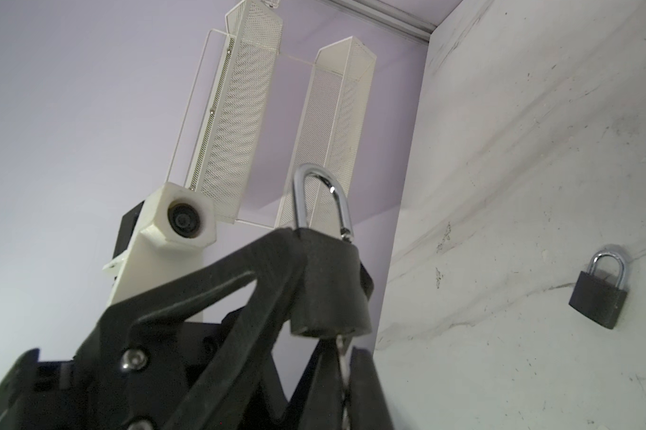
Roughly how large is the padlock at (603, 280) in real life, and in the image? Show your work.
True size: about 5.2 cm
Edges: (589, 318), (616, 250)
Apparent size = sqrt((616 - 589)^2 + (318 - 250)^2) = 73 px
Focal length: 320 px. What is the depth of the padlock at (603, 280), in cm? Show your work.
Depth = focal length * true size / apparent size = 320 * 5.2 / 73 = 22.8 cm
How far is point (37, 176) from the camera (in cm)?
52.5
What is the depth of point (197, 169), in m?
0.577
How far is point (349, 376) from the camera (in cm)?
8.4
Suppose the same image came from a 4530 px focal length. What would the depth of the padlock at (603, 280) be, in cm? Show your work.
Depth = focal length * true size / apparent size = 4530 * 5.2 / 73 = 322.7 cm
